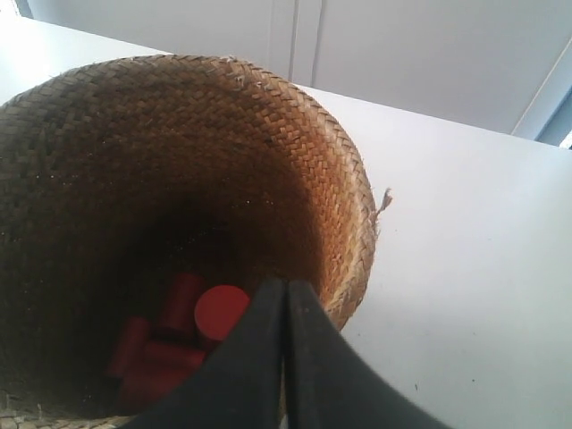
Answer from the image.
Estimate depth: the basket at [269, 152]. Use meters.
Close to 0.368 m.
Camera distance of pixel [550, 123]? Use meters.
Its depth is about 1.064 m.
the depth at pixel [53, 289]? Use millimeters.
Maybe 352 mm.
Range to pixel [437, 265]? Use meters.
Depth: 0.518 m.
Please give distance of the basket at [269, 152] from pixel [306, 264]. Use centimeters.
~10.3 cm
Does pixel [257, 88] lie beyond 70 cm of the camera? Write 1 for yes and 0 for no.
0
